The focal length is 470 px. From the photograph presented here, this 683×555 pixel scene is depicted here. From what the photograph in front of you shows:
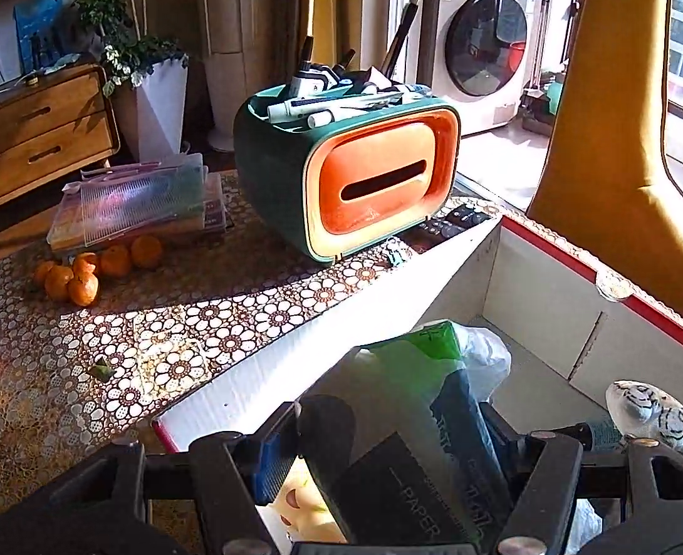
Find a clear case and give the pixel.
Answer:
(139, 202)

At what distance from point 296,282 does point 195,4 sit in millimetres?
1540

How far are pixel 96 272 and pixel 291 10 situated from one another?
4.138 ft

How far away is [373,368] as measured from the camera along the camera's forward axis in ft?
0.387

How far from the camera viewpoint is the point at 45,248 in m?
0.505

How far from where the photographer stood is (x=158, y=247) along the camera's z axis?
465 mm

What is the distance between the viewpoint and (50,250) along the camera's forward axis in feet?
1.645

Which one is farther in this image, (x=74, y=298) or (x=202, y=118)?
(x=202, y=118)

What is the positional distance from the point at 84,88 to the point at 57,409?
4.448 feet

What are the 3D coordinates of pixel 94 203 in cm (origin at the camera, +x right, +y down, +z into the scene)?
(-28.4, -8.6, 48.0)

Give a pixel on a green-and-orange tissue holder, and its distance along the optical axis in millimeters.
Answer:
[353, 183], 410 millimeters

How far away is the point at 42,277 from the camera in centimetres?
43.4

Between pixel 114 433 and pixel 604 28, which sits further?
pixel 604 28

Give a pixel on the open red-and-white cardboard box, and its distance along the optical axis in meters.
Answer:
(552, 314), 0.331 meters

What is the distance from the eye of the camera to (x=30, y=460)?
0.296 metres

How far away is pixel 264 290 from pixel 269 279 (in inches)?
0.66

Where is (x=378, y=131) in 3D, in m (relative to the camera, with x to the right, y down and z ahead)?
(0.030, -0.128, 0.397)

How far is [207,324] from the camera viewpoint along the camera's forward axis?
40.8cm

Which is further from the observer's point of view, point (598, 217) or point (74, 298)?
point (598, 217)

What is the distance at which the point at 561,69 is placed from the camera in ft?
7.133
